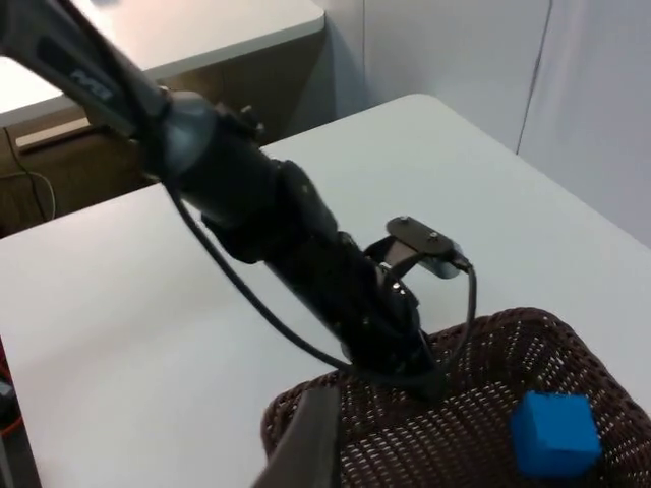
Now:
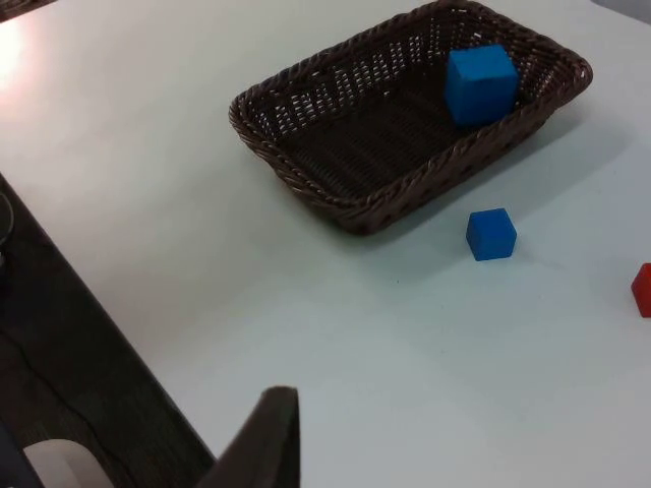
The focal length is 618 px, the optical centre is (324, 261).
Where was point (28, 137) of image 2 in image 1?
[67, 391]
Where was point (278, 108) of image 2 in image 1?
hidden
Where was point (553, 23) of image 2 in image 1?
[648, 330]
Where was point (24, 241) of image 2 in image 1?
hidden
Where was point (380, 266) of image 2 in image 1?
out of view
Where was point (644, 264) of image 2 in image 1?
out of view
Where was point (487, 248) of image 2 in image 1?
out of view
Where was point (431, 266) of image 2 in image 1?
out of view
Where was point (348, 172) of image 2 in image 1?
out of view
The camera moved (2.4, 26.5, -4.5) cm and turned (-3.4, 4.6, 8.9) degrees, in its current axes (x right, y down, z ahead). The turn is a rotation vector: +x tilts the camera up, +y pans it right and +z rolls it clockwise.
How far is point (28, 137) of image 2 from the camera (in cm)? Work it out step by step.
In image 1: (67, 391)
Lens distortion: small
Without the rotation = (67, 391) rotated by (3.4, -4.6, -8.9) degrees = (32, 400)
Shift in y = 400 - 137 = 263 px
Pixels from centre = 400 - 261 = 139 px
Depth = (focal length · move down - pixels from centre · move ahead) / shift = (618 · 26.5 - 139 · (-4.5)) / 263 = (16377 - (-625.5)) / 263 = 17002.5 / 263 = 64.6 cm
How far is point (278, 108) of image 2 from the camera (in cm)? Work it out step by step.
In image 1: hidden, so can't triangulate
Depth by eye ≈ 58.5 cm
